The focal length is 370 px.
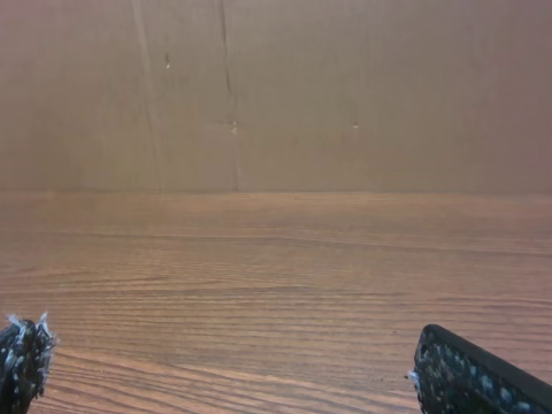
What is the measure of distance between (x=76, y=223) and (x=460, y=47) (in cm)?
62.5

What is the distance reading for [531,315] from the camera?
1.199ft

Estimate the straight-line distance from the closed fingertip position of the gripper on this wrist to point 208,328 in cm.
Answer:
28.3

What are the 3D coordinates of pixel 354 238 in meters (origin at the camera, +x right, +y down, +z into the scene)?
(0.101, 0.041, 0.498)

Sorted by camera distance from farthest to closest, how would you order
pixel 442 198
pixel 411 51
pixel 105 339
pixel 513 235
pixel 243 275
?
pixel 442 198 → pixel 411 51 → pixel 513 235 → pixel 243 275 → pixel 105 339

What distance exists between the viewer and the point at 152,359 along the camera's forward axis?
325 millimetres

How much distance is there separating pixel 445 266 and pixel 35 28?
28.26 inches

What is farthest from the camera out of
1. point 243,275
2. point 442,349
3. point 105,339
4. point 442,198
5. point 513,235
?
point 442,198

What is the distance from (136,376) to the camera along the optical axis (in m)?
0.31

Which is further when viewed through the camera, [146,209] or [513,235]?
[146,209]

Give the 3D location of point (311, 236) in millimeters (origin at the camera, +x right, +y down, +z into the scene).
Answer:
(45, 39, 509)

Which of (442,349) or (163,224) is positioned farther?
(163,224)

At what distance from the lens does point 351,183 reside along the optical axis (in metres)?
0.63

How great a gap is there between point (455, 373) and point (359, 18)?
53.9 centimetres

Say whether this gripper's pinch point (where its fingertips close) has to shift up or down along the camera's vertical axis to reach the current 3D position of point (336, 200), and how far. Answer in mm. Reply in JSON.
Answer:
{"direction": "up", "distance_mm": 45}

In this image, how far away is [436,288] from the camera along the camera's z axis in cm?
40.5

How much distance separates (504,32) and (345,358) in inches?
18.44

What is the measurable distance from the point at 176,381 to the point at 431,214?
410 millimetres

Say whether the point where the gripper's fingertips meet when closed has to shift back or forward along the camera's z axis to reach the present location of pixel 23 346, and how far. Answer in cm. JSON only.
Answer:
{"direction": "back", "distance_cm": 1.8}

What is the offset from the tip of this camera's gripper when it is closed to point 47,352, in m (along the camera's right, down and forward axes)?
(-0.047, 0.002, -0.006)

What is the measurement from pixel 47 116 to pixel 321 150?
50.6 centimetres

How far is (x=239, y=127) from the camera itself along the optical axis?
2.017ft

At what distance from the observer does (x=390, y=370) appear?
1.023 ft

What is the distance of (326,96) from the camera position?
1.895ft

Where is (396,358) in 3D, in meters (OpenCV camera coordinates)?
(0.099, 0.127, 0.324)

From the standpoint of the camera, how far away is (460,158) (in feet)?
1.94
